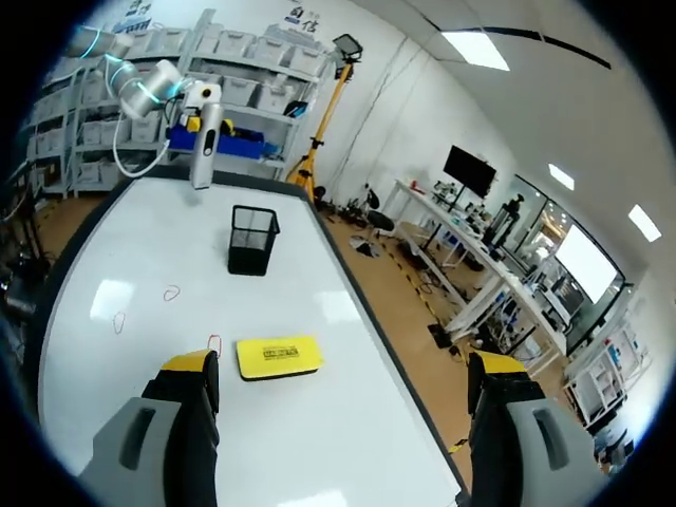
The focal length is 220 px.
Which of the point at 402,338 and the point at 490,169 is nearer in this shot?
the point at 402,338

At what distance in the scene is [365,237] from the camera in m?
2.63

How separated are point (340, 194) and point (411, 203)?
126.3cm

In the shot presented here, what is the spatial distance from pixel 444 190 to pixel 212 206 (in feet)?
9.70

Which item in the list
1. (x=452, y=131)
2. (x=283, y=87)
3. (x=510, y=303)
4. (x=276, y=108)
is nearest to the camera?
(x=283, y=87)

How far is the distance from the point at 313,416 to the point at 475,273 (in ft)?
13.01

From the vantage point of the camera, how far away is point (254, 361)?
23.0 cm

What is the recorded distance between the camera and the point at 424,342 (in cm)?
156.9

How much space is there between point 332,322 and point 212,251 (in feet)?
0.85

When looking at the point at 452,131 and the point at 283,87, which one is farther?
the point at 452,131

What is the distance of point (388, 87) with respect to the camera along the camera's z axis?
6.735 ft

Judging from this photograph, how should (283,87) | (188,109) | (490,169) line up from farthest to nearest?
(490,169) > (283,87) > (188,109)

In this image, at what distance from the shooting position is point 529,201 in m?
3.90

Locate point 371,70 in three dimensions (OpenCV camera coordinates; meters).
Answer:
(0.313, -2.141, 1.845)

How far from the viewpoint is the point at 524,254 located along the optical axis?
8.092 ft

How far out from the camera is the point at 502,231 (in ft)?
12.01

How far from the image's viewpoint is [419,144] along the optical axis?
2.76 metres

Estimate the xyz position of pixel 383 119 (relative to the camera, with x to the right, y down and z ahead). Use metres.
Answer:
(0.497, -1.712, 2.337)

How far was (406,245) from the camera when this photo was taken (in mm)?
2981

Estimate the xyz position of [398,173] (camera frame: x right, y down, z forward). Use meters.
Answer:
(0.789, -1.217, 2.967)

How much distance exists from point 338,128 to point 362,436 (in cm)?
263.7

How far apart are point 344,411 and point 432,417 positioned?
1235mm

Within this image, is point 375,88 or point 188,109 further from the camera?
point 375,88
